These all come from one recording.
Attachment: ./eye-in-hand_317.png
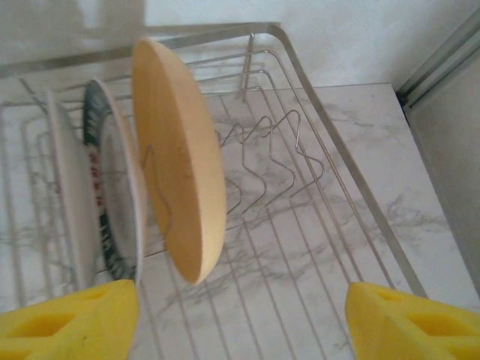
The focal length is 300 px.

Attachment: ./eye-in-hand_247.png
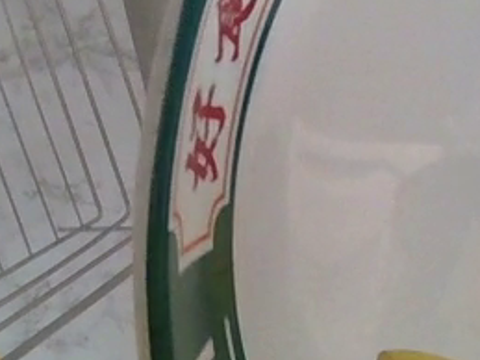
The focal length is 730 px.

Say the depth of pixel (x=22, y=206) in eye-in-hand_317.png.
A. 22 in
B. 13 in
B

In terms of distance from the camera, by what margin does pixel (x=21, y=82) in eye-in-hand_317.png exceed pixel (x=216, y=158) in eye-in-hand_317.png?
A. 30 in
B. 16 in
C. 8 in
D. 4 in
D

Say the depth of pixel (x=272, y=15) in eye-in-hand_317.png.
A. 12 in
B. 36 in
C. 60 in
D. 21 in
A

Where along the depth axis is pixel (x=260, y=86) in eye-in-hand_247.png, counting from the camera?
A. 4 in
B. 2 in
A

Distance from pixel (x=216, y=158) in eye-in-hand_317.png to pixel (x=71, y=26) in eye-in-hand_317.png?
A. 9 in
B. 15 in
A

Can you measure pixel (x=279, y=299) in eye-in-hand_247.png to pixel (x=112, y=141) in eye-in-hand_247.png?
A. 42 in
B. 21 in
B

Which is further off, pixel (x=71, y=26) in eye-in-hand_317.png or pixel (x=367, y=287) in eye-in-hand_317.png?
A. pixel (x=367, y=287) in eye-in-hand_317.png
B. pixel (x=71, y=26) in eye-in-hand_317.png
B

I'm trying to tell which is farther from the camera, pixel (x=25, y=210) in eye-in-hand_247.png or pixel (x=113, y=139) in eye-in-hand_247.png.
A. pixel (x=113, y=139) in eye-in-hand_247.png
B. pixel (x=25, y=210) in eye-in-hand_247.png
A

